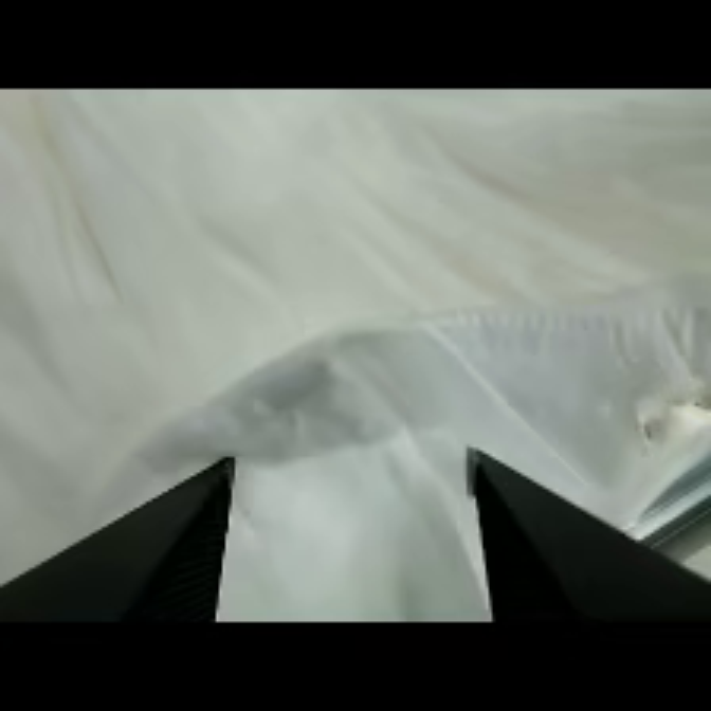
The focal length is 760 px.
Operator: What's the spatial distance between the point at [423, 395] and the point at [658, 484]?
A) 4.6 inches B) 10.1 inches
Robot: A)
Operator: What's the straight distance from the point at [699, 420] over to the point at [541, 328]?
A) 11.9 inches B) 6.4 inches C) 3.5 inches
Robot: C)
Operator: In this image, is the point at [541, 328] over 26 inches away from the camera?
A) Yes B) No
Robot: B)
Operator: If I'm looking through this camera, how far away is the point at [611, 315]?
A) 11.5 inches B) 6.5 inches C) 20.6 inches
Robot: A)
